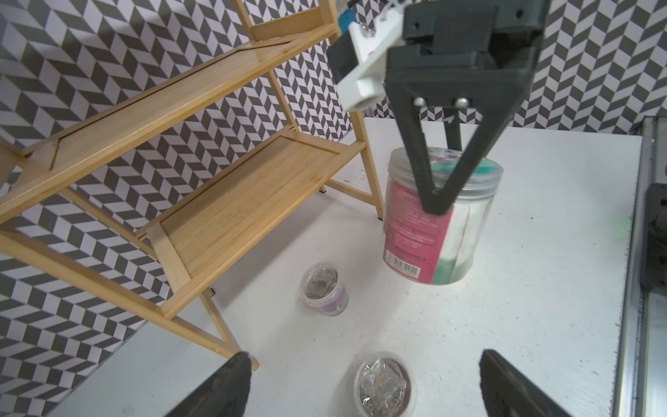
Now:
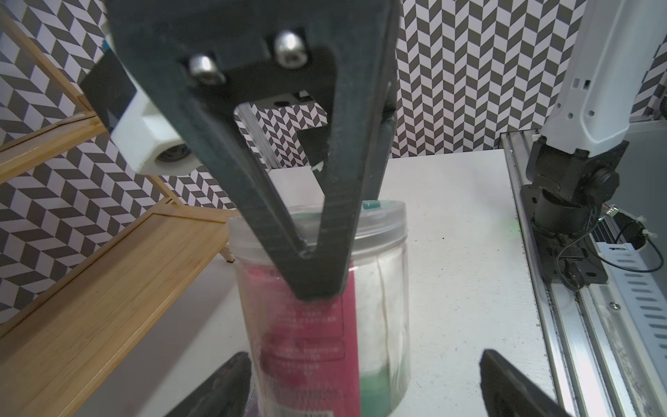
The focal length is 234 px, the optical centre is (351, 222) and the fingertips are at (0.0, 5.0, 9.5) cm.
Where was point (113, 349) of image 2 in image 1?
[263, 223]
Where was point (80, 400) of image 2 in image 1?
[246, 247]
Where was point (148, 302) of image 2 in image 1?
[284, 199]
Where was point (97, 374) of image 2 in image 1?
[255, 235]
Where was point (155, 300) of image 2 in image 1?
[289, 199]
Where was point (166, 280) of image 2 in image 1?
[295, 187]
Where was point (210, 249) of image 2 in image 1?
[328, 172]
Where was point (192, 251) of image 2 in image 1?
[313, 170]
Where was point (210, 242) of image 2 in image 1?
[327, 166]
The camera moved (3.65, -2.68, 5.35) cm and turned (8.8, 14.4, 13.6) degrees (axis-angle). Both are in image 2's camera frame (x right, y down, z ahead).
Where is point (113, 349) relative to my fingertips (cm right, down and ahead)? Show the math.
Match in image 1: (263, 223)
Lens distortion: small
Without the rotation = (263, 223) rotated by (-8.8, -14.4, -13.6) degrees = (193, 294)
Shift in x = 193 - 113 = 80 px
Pixels from centre = 193 - 351 = -158 px
Depth = (focal length · move right - pixels from centre · move ahead) / shift = (234 · 3.65 - (-158) · 5.35) / 80 = (854.1 - (-845.3)) / 80 = 1699.4 / 80 = 21.2 cm
Right of the camera ≈ -21.8 cm
Down from the camera ≈ 10.7 cm
Offset = (right, down, depth) - fingertips = (-21.8, 10.7, 21.2) - (0.0, 5.0, 9.5) = (-21.8, 5.7, 11.7) cm
Between the fingers? no
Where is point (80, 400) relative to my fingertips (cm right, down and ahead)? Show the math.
Match in image 1: (246, 247)
Lens distortion: small
Without the rotation = (246, 247) rotated by (-8.8, -14.4, -13.6) degrees = (175, 329)
Shift in x = 175 - 80 = 95 px
Pixels from centre = 175 - 351 = -176 px
Depth = (focal length · move right - pixels from centre · move ahead) / shift = (234 · 3.65 - (-176) · 5.35) / 95 = (854.1 - (-941.6)) / 95 = 1795.7 / 95 = 18.9 cm
Right of the camera ≈ -22.1 cm
Down from the camera ≈ 13.4 cm
Offset = (right, down, depth) - fingertips = (-22.1, 13.4, 18.9) - (0.0, 5.0, 9.5) = (-22.1, 8.4, 9.4) cm
Between the fingers? no
